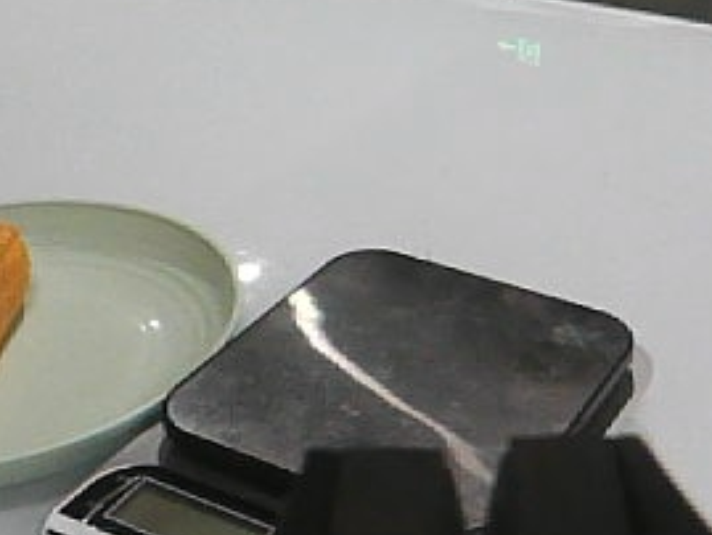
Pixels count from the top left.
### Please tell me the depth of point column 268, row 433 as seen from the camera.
Depth: 18 inches.

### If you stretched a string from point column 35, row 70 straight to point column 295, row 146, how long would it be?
Around 8 inches.

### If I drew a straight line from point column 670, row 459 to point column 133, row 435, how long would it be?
roughly 8 inches

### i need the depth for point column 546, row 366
Its depth is about 19 inches.

